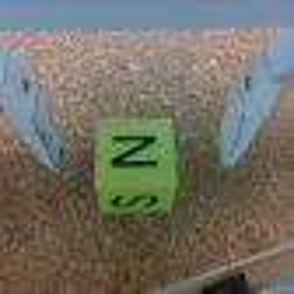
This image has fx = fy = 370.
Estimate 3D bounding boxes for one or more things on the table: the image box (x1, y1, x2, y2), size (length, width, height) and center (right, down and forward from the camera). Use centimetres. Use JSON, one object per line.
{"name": "green letter cube", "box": [94, 119, 178, 214], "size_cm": [3.5, 3.4, 3.5], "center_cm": [-0.6, 1.1, 17.5]}

